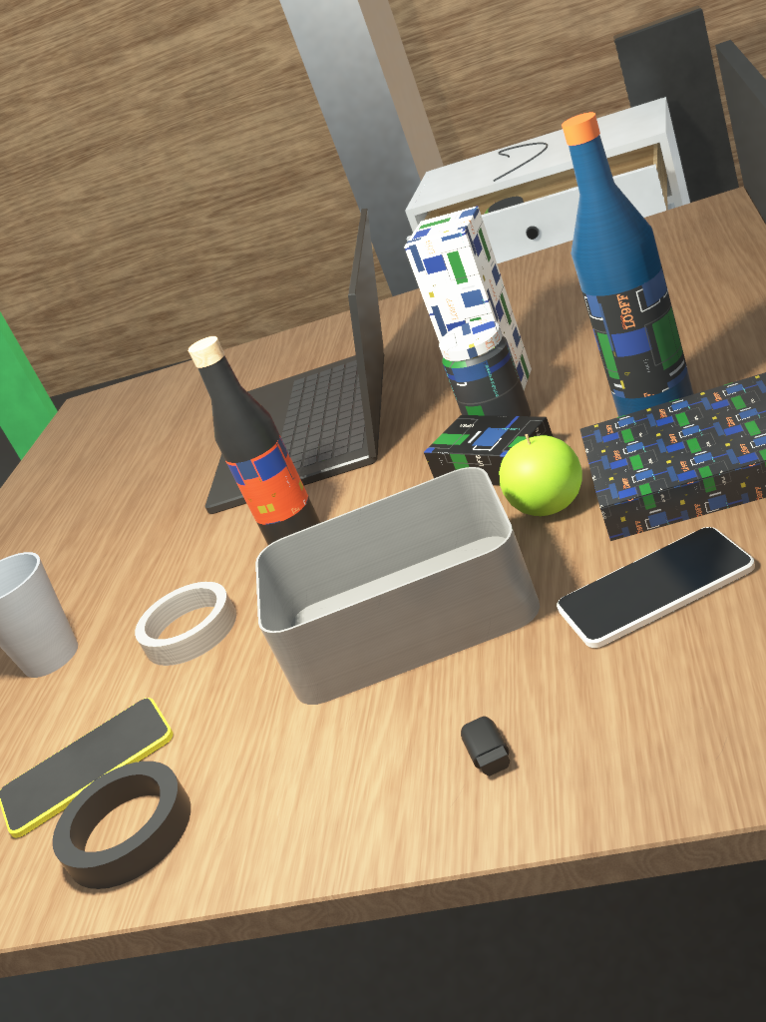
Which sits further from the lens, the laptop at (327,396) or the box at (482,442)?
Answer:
The laptop
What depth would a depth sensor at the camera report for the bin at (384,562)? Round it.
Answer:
1.03m
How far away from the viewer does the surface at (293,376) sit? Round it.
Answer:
1.52m
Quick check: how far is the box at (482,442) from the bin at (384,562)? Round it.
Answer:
0.17m
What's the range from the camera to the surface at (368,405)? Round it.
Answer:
1.20m
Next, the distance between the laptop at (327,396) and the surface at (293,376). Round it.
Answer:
0.12m
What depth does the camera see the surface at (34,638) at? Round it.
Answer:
1.09m
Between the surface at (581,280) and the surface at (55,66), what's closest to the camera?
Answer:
The surface at (581,280)
